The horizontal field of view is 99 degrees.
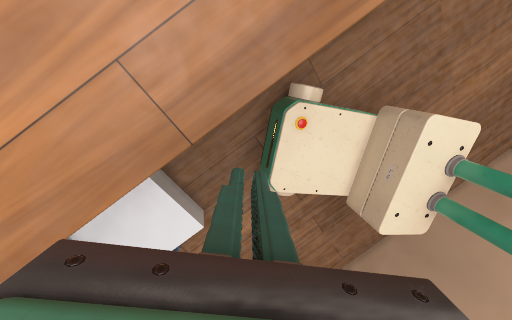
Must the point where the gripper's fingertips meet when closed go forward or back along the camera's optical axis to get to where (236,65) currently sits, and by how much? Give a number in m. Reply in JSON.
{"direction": "back", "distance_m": 0.035}

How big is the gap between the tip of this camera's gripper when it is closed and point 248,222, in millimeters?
990

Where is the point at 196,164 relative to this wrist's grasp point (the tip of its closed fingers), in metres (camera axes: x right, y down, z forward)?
(-0.255, 0.000, 0.759)

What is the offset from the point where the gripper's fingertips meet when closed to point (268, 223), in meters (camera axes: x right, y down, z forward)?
(0.015, 0.014, -0.089)

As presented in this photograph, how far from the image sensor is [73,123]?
0.528ft

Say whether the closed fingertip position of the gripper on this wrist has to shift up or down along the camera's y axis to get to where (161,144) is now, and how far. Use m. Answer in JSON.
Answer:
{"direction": "up", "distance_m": 0.033}

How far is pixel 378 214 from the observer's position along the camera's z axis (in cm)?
78.6

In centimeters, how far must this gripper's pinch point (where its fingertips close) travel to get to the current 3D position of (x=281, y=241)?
10.6

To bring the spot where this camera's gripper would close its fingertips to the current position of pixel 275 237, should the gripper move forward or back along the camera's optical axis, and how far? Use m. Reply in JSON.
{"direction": "back", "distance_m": 0.101}

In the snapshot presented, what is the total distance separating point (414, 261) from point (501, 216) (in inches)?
20.10

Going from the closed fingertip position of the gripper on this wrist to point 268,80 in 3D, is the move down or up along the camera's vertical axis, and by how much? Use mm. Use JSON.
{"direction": "up", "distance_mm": 86}

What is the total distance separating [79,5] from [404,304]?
0.223 m

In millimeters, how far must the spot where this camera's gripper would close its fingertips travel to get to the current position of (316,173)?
705

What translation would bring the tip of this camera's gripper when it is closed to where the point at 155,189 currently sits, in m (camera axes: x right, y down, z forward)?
(-0.372, 0.092, 0.621)

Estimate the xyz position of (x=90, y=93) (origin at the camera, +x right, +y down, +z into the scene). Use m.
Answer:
(-0.118, -0.048, 0.157)

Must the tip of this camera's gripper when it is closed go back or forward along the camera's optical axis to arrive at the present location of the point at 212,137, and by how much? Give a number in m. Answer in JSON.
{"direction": "forward", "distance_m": 0.732}

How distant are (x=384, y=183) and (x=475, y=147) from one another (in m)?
1.077

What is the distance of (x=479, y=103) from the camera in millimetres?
1226

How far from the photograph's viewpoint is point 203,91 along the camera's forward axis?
174 mm

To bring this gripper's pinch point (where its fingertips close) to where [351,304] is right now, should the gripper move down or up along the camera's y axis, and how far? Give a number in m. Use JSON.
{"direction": "down", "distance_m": 0.022}
